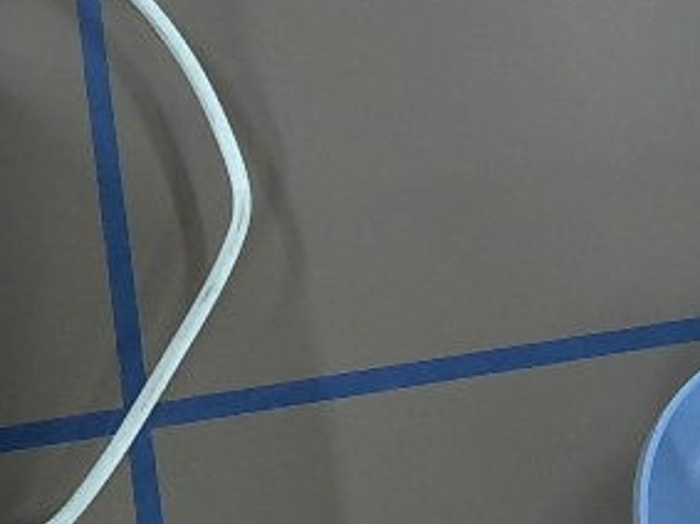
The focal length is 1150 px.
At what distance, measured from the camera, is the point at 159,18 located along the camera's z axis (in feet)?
1.58

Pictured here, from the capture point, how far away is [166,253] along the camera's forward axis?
1.586 feet

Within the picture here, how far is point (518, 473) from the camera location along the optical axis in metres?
0.48

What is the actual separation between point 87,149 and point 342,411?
0.505 feet

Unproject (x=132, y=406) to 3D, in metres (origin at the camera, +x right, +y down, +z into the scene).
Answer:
(-0.087, 0.057, 0.465)

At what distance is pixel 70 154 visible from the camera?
48.7cm

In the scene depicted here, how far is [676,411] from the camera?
1.535ft

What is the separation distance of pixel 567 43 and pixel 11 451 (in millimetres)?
297

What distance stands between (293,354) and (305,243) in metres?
0.05

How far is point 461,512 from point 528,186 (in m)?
0.14

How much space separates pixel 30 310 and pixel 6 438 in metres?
0.05

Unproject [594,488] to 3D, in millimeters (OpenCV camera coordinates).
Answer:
(104, 95, 487)

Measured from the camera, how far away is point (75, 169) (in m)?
0.49

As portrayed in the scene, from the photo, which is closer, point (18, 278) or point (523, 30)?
point (18, 278)

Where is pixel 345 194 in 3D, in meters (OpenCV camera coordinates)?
(-0.002, -0.029, 0.495)

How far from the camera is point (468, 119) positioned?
1.664 feet

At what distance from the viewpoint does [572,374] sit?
0.49 metres

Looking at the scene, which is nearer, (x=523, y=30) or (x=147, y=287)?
(x=147, y=287)

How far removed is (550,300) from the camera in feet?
1.63

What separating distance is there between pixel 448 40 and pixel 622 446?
194 mm
